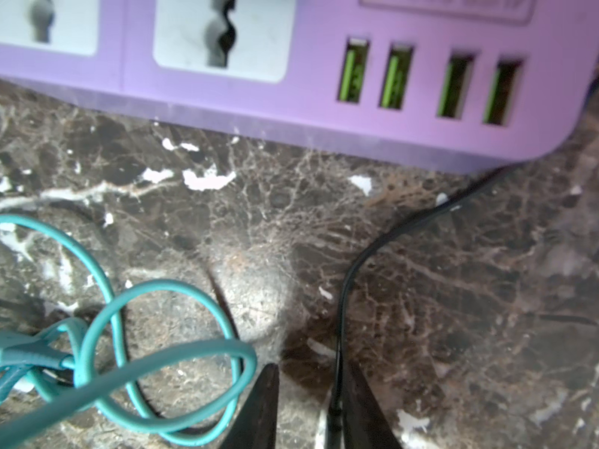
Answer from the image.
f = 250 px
How far into the scene is point (x=223, y=196), counting from the camera in m? Digits only. 0.098
Does the camera see point (x=335, y=323) at a greater distance than point (x=121, y=14)? Yep
how far between point (x=335, y=323) and point (x=121, y=14)
Give it in m. Digits only. 0.106
Estimate the camera's range to point (x=108, y=70). Give it in m. Digits only. 0.067
please estimate depth for point (x=243, y=277)
Give it in m. Digits only. 0.100
